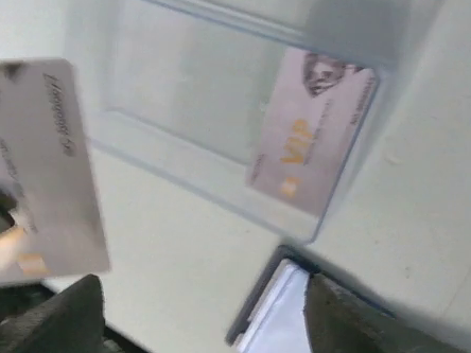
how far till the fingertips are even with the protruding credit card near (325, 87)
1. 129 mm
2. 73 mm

1

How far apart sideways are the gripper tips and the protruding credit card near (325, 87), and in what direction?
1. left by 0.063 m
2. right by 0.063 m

2

